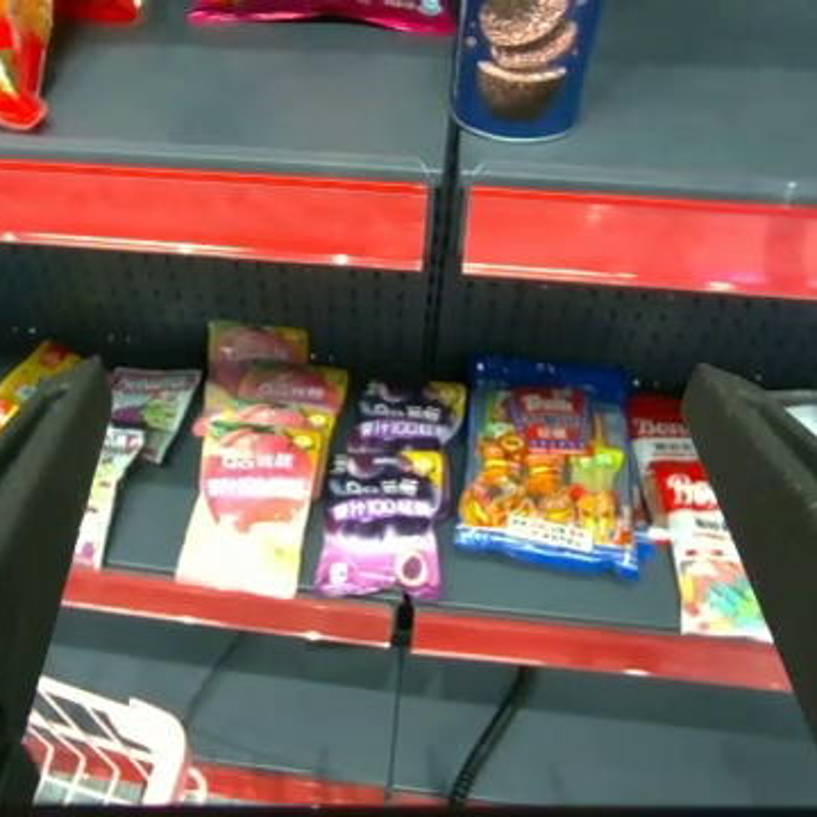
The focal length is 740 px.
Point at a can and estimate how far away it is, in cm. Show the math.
Pixel: (525, 37)
Edges: (457, 62), (584, 72)
Span in the image = sqrt((584 - 457)^2 + (72 - 62)^2) = 127 px
Actual span ≈ 6.1 cm
Depth = focal length * actual span / span in the image = 740 * 6.1 / 127 = 35.5 cm
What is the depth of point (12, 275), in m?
0.789
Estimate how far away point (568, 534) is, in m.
0.651
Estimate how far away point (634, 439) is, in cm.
73.5
